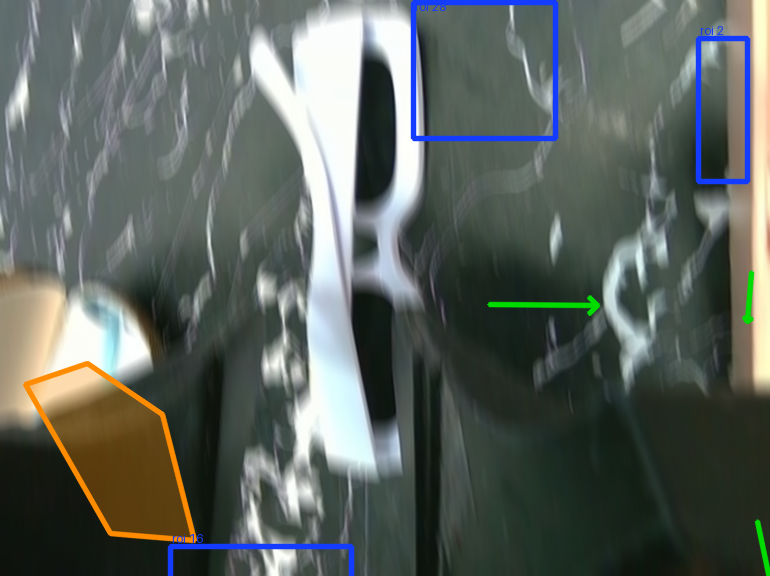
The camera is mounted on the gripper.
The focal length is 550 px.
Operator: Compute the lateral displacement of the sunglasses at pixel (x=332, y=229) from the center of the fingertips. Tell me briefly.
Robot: Just about 0.1 cm to the right.
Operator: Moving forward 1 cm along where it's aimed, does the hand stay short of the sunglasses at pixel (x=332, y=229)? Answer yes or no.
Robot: yes
